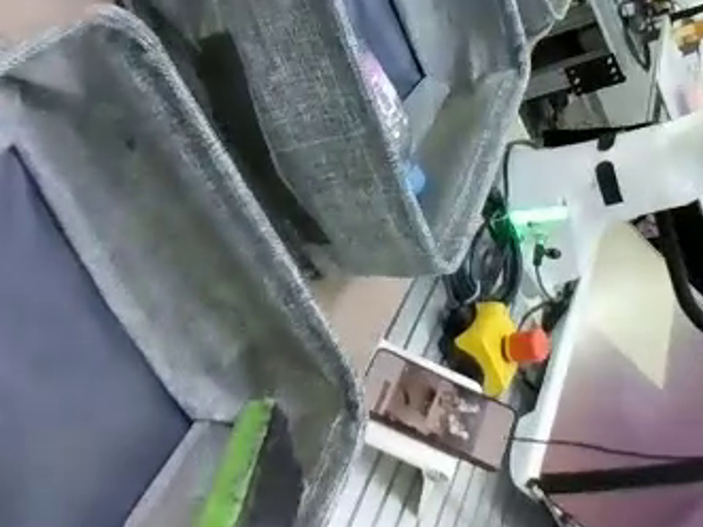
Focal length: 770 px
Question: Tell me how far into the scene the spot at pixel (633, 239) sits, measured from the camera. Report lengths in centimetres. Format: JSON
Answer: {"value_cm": 120.9}

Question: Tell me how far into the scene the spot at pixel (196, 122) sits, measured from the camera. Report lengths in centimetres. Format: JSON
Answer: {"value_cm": 30.1}

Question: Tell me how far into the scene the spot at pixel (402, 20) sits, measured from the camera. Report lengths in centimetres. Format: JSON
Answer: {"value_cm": 58.2}

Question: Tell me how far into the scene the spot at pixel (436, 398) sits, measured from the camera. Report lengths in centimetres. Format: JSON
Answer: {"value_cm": 69.5}

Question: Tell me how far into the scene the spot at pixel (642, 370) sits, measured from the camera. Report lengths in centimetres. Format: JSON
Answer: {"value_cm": 106.8}

